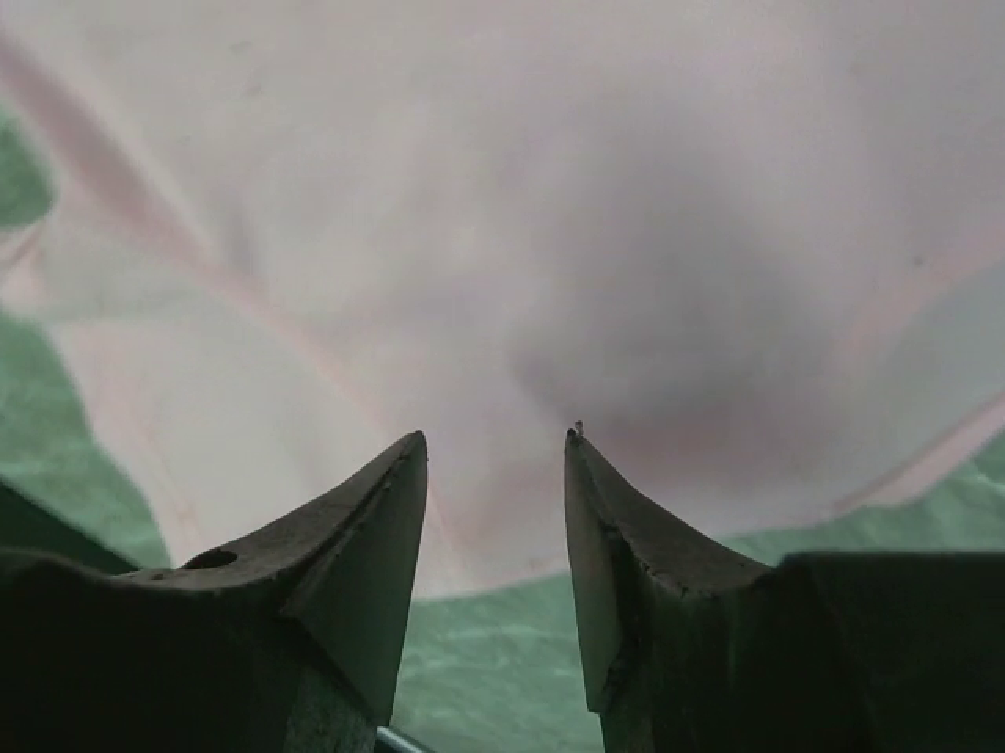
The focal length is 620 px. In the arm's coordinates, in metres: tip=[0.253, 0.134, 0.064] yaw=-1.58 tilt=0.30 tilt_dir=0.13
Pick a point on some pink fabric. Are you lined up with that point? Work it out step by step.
Pink fabric: pixel (699, 231)
Spot straight below the gripper: (506, 340)
Offset right in the image ≈ 0.054 m
Offset up in the image ≈ 0.036 m
Image right, in the arm's axes = (cos(yaw), sin(yaw)) = (cos(-1.58), sin(-1.58)) = (-0.009, -1.000)
Image up, in the arm's axes = (-sin(yaw), cos(yaw)) = (1.000, -0.009)
Move = offset right * image right + offset up * image up = 0.054 * (-0.009, -1.000) + 0.036 * (1.000, -0.009) = (0.036, -0.054) m
Goal = tip + move = (0.253, 0.134) + (0.036, -0.054) = (0.289, 0.080) m
Distance to move = sqrt(0.036^2 + (-0.054)^2) = 0.065 m
Lined up (within 0.02 m)? 0.065 >= 0.02, so no
